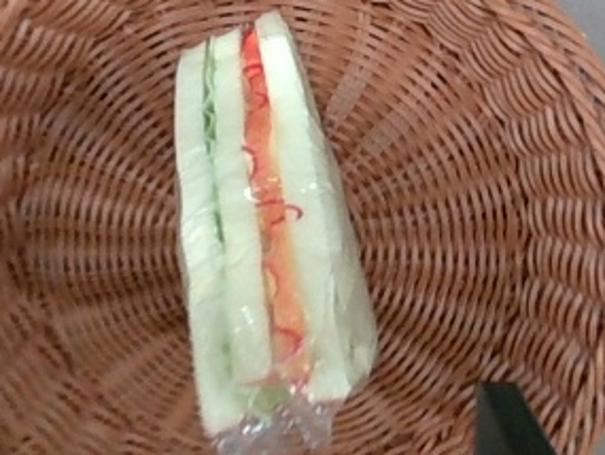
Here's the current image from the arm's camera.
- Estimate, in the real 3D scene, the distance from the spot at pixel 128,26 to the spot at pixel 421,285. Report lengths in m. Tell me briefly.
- 0.166 m or so.
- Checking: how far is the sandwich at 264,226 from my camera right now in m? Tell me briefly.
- Depth: 0.270 m.
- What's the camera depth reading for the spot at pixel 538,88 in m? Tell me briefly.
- Maybe 0.307 m.
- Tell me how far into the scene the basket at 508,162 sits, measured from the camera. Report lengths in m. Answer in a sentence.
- Its depth is about 0.347 m.
